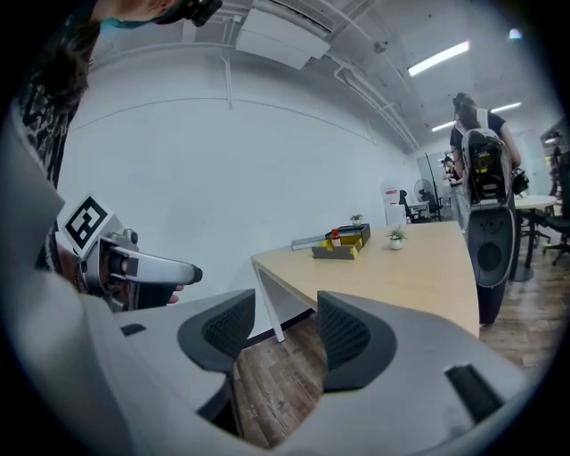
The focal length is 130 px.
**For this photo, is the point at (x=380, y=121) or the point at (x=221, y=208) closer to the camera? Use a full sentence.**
In the depth comparison of the point at (x=380, y=121) and the point at (x=221, y=208), the closer one is the point at (x=221, y=208).

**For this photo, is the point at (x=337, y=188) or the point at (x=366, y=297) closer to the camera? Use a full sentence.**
In the depth comparison of the point at (x=337, y=188) and the point at (x=366, y=297), the closer one is the point at (x=366, y=297).

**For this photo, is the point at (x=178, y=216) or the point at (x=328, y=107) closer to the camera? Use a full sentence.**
In the depth comparison of the point at (x=178, y=216) and the point at (x=328, y=107), the closer one is the point at (x=178, y=216).

